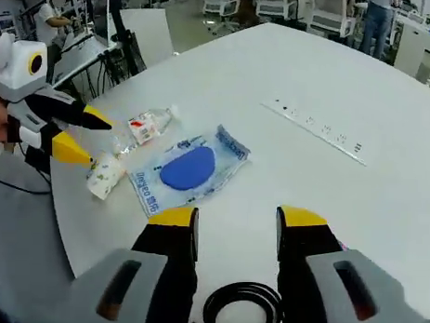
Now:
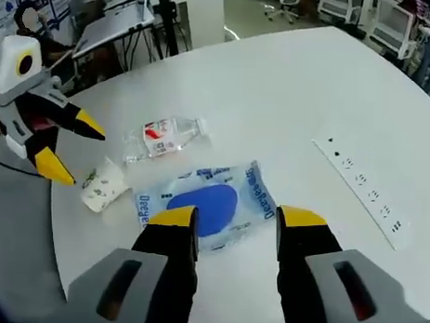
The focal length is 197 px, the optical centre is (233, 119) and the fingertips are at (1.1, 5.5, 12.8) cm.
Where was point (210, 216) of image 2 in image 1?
[195, 173]
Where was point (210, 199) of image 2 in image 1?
[193, 161]
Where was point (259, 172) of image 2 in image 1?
[225, 131]
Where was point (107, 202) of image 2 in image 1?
[109, 187]
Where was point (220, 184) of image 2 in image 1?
[198, 147]
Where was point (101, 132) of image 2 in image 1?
[106, 121]
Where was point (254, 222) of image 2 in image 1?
[231, 164]
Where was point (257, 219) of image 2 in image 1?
[233, 162]
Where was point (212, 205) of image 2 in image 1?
[195, 165]
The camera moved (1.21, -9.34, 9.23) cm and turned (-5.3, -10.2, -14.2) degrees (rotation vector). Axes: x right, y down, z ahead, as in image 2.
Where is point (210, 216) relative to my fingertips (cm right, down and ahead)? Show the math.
Same point in image 1: (195, 173)
Lens distortion: too large to triangulate
Estimated depth: about 26.2 cm
Right of the camera: about -3.4 cm
Down from the camera: about 14.3 cm
Offset = (right, down, depth) - fingertips = (-3.4, 14.3, 26.2) - (1.1, 5.5, 12.8) = (-4.5, 8.8, 13.4) cm
Between the fingers? no
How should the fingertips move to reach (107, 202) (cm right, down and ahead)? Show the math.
Same point in image 1: (109, 187)
Lens distortion: too large to triangulate
Estimated depth: about 24.8 cm
Right of the camera: about -20.4 cm
Down from the camera: about 13.5 cm
Offset = (right, down, depth) - fingertips = (-20.4, 13.5, 24.8) - (1.1, 5.5, 12.8) = (-21.5, 8.0, 12.0) cm
Between the fingers? no
